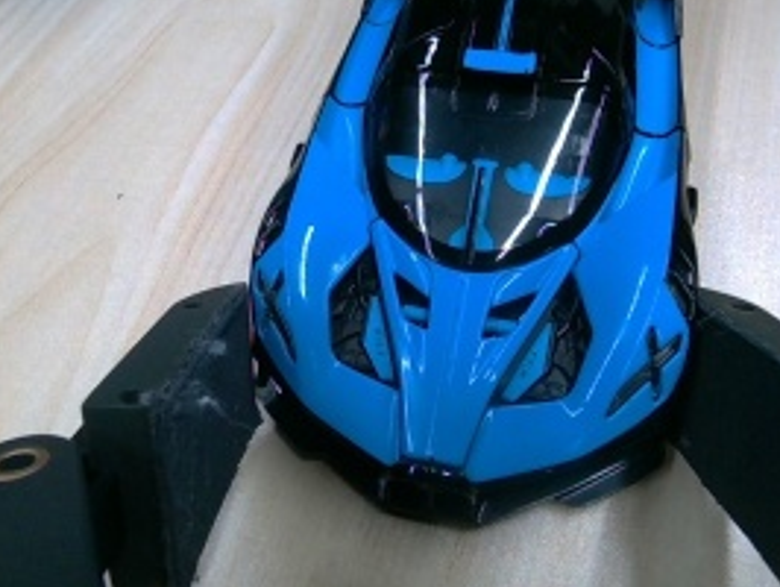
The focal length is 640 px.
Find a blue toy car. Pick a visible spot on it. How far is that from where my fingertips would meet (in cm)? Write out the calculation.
Where the fingertips would meet: at (455, 327), depth ≈ 11.4 cm
Blue toy car: at (473, 265), depth ≈ 8.3 cm
Forward = object depth − fingertip depth = 8.3 − 11.4 = -3.1 cm
Right of the fingertips ≈ 0.0 cm
Down from the fingertips ≈ -1.0 cm
Straight-line distance = √(forward² + right² + down²) = √((-3.1)² + 0.0² + (-1.0)²) = 3.3 cm
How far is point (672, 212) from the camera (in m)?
0.085
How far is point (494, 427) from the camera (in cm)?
7.7
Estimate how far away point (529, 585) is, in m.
0.094
